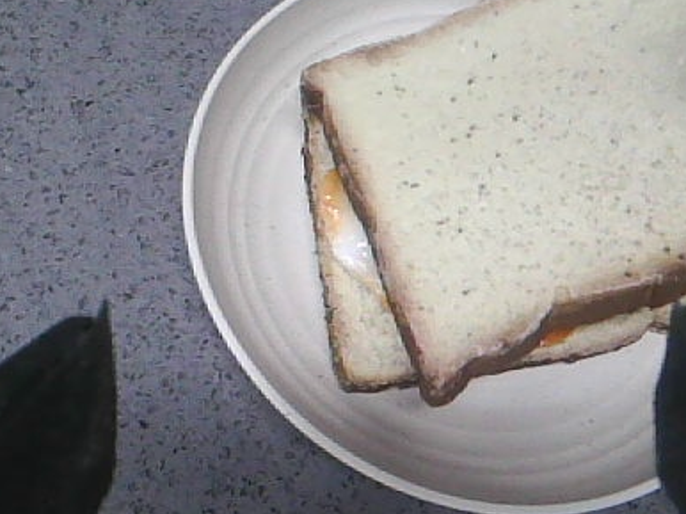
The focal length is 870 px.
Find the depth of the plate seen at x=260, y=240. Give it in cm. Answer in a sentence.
The distance from the camera to the plate seen at x=260, y=240 comes out to 29.0 cm.

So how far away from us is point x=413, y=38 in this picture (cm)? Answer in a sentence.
The depth of point x=413, y=38 is 25.7 cm.

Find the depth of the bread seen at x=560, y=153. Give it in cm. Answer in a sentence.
The bread seen at x=560, y=153 is at a depth of 23.8 cm.

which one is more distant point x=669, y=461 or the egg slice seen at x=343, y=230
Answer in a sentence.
Seen from the camera, of point x=669, y=461 and the egg slice seen at x=343, y=230 the further one is the egg slice seen at x=343, y=230.

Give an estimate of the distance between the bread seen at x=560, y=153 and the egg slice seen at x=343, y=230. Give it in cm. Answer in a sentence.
Measured point to point, the bread seen at x=560, y=153 and the egg slice seen at x=343, y=230 are 7.2 cm apart.

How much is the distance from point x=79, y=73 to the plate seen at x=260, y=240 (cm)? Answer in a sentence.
The distance of point x=79, y=73 from the plate seen at x=260, y=240 is about 9.2 cm.

